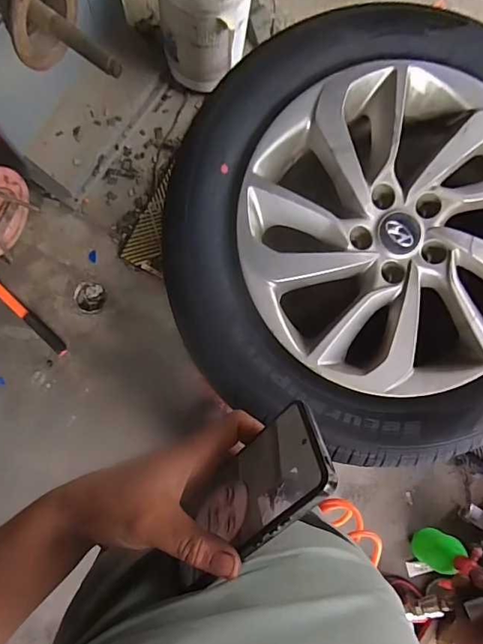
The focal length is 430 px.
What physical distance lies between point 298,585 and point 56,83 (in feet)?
5.265

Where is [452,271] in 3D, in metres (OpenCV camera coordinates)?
(0.292, -0.055, 0.648)

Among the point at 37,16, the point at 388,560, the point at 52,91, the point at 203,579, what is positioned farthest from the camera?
the point at 52,91

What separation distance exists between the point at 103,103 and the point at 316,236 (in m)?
1.225

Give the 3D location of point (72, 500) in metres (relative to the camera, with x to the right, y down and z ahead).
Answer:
(-0.124, 0.132, 0.289)

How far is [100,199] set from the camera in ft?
5.161

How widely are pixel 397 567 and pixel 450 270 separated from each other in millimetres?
1143

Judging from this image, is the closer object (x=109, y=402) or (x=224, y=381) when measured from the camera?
(x=224, y=381)

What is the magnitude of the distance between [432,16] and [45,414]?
4.440 ft

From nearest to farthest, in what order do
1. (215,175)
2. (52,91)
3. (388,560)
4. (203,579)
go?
(203,579), (215,175), (388,560), (52,91)

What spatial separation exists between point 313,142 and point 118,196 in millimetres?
1066

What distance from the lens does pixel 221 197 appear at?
25.24 inches

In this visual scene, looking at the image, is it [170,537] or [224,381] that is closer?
[170,537]

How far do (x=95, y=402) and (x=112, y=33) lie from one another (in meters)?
1.157

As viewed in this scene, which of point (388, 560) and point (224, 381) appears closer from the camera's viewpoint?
point (224, 381)

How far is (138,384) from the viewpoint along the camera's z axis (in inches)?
61.32

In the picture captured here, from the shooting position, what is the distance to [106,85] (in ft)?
5.195

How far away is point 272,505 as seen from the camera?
0.259 meters

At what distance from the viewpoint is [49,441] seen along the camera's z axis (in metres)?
1.374

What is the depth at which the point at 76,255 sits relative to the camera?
1532 mm

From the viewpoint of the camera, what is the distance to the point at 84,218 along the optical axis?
1.561 m

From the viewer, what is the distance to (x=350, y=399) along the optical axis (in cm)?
59.0

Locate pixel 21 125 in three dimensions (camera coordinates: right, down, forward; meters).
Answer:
(-0.664, -0.548, 1.428)
